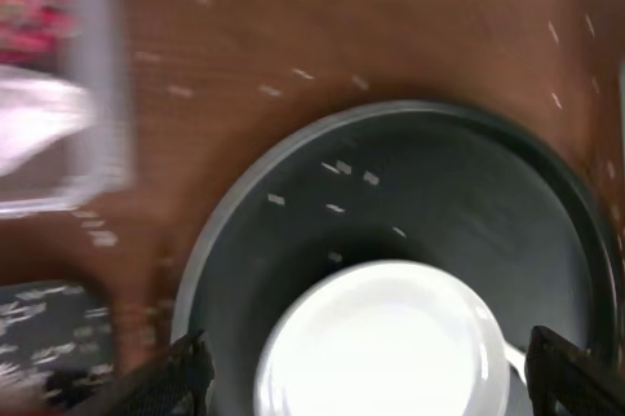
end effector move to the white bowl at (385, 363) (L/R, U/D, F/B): 0 inches right / 7 inches down / 7 inches forward.
